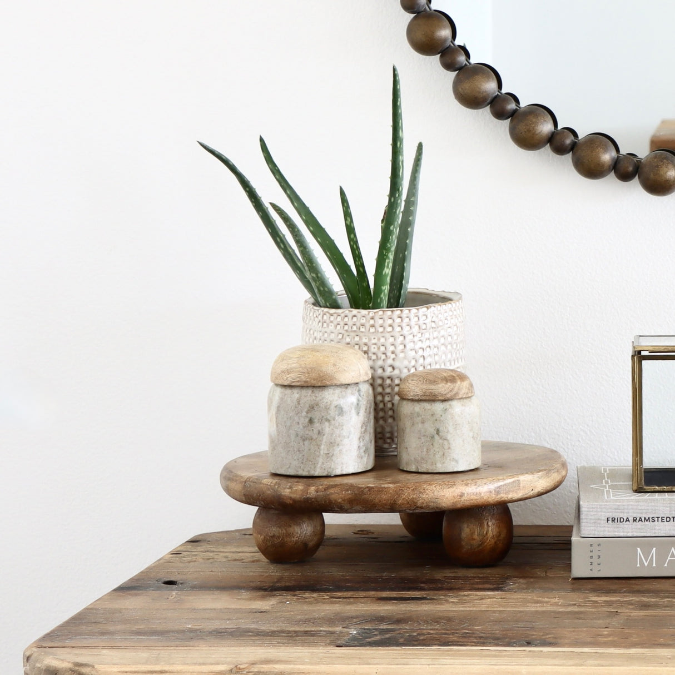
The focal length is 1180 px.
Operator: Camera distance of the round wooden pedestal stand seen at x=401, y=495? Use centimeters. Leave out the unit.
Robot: 88.2
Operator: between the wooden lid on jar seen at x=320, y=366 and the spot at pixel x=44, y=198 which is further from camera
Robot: spot at pixel x=44, y=198
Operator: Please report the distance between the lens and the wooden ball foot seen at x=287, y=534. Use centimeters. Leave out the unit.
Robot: 95.2
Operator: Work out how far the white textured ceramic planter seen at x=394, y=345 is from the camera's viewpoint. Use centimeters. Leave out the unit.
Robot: 96.4
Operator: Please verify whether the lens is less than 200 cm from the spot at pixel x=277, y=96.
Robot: yes
